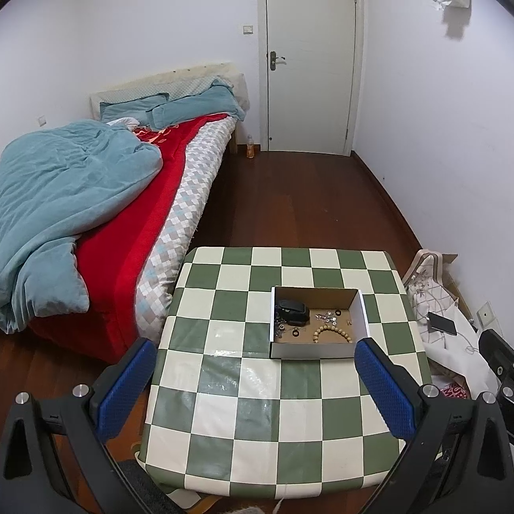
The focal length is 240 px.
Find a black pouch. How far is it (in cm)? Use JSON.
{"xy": [293, 310], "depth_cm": 45.0}
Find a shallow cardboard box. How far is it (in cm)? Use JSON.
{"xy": [361, 317], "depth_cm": 41.9}
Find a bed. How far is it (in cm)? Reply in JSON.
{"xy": [101, 221], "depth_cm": 61.5}
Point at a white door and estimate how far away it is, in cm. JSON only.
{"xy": [309, 75], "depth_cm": 159.3}
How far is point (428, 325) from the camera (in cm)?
71.3
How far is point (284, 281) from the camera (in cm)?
55.6
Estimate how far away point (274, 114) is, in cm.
191.4
